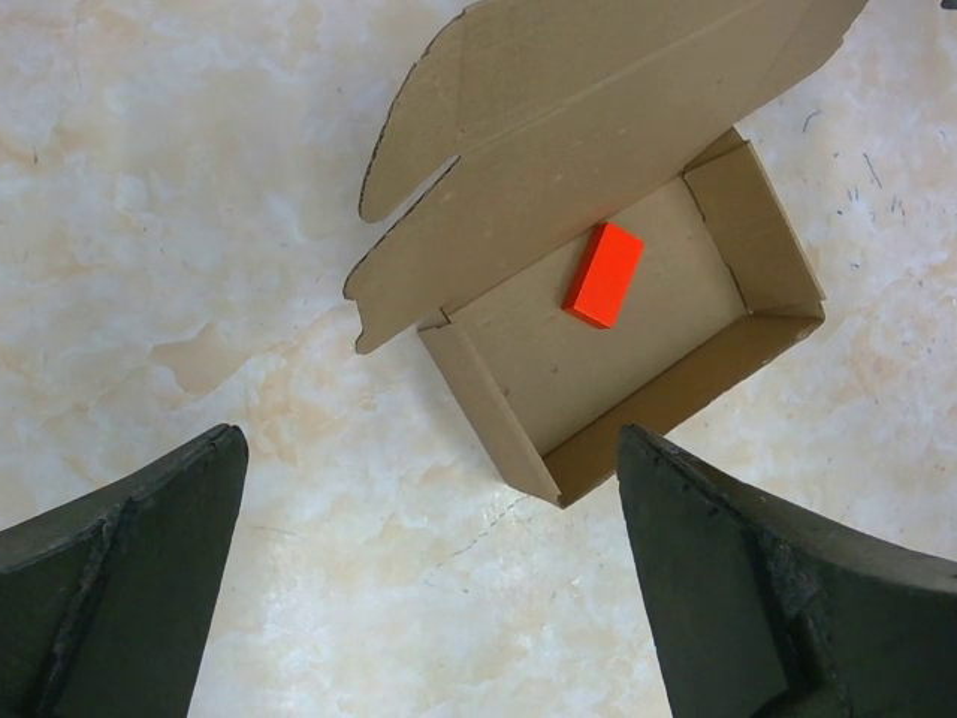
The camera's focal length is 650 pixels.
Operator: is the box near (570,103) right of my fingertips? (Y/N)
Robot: Y.
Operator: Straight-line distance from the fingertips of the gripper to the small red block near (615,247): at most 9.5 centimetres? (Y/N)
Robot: N.
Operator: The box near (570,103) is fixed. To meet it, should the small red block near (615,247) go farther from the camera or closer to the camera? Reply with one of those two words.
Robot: Closer.
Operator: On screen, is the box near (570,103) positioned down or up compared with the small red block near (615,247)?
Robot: Up.
